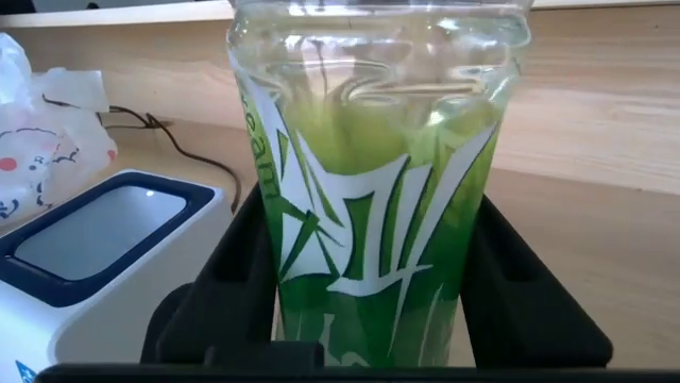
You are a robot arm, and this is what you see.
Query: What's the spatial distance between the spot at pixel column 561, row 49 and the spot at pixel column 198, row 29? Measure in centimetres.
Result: It comes to 47.7 cm.
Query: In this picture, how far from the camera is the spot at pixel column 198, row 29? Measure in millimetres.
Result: It's about 518 mm away.
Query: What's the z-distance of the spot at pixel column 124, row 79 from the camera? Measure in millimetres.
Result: Depth: 649 mm.
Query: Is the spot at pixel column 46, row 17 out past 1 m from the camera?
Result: No.
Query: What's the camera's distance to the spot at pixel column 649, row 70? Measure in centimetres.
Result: Roughly 30.4 cm.
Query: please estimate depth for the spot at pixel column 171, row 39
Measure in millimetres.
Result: Its depth is about 550 mm.
